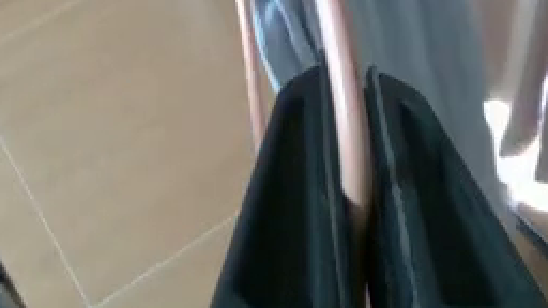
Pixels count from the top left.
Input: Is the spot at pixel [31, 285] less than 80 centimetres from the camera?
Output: no
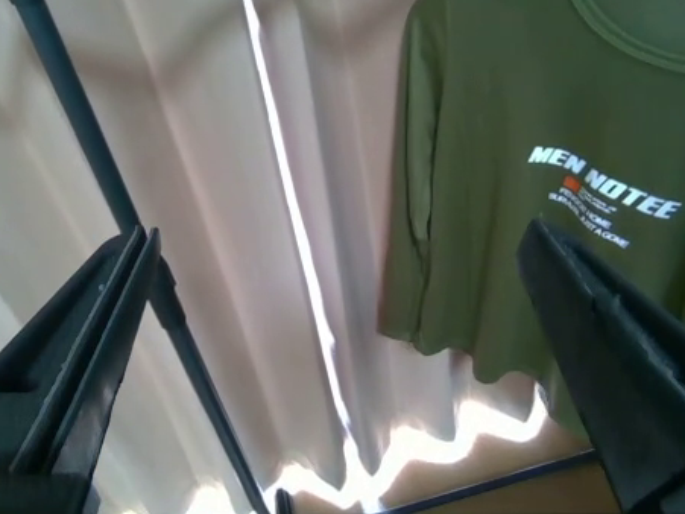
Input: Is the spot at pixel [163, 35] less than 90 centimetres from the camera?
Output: yes
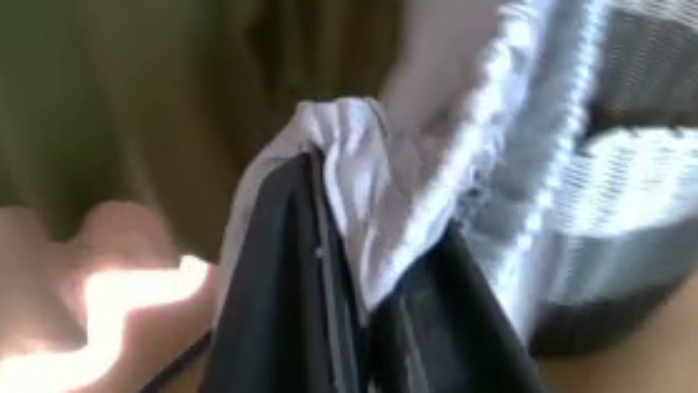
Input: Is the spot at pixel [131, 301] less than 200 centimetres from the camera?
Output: yes
